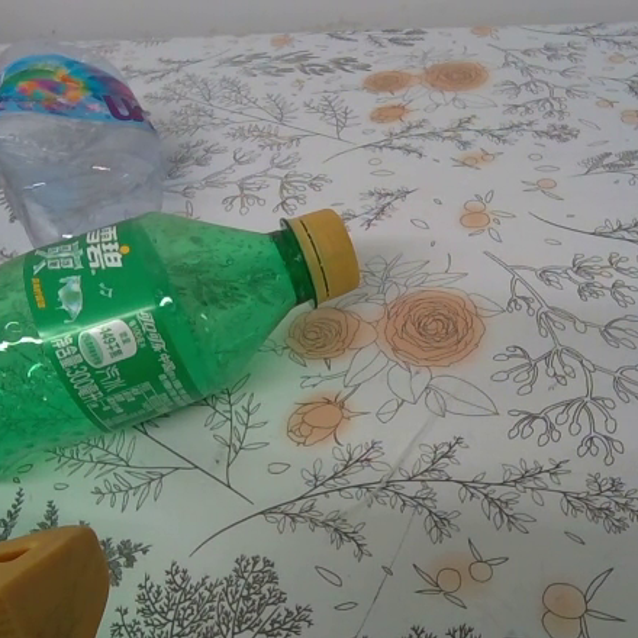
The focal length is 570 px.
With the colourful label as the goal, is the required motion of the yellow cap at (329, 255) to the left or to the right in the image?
left
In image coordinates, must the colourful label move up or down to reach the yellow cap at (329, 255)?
down
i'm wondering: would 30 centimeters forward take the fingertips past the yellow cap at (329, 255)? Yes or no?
yes
